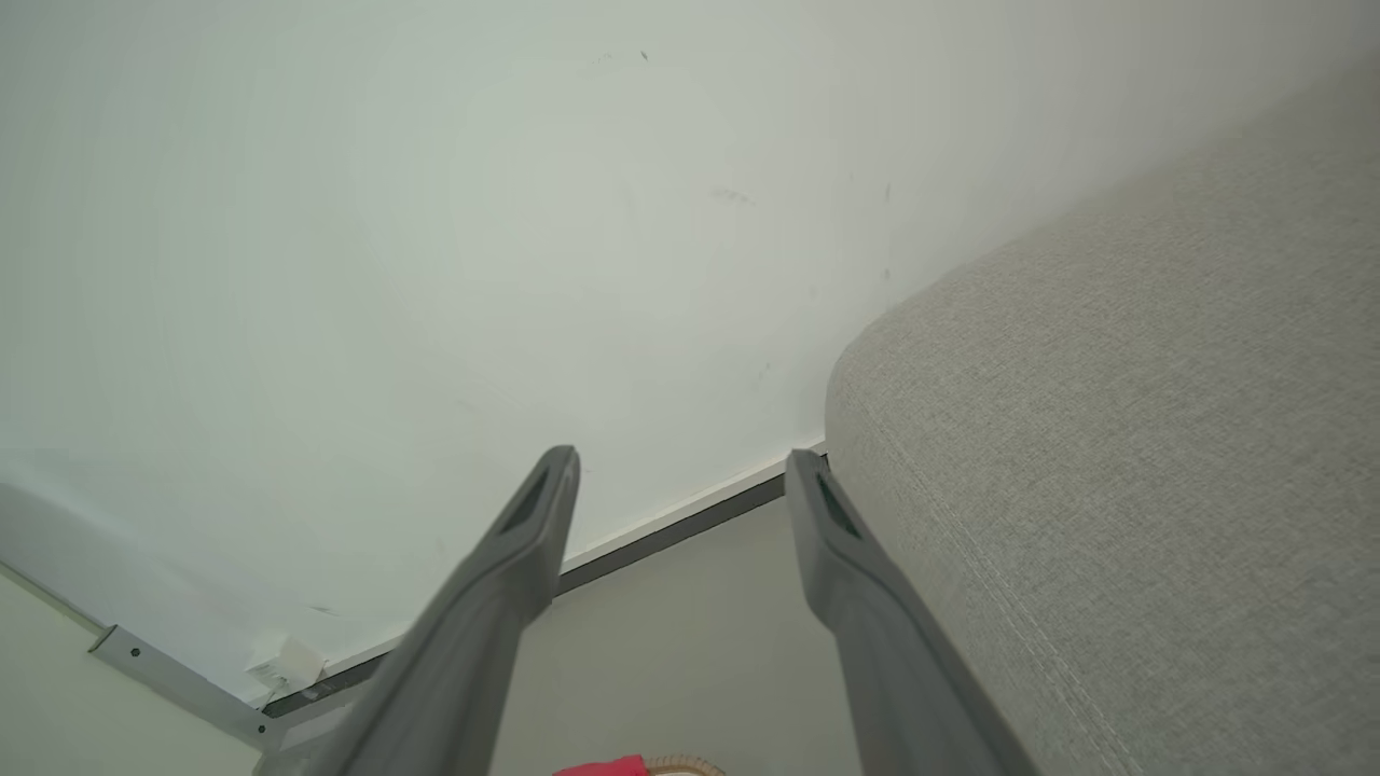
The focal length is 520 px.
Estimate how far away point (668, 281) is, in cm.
64.4
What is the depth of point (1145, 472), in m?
0.21
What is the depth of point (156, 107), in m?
0.51
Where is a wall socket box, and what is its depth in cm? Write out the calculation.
Pixel: (285, 666)
Edges: (256, 648), (312, 683)
Apparent size = √((312 - 256)² + (683 - 648)²) = 66 px
Physical size ≈ 11.7 cm
Depth = focal length · physical size / apparent size = 520 · 11.7 / 66 = 92.2 cm
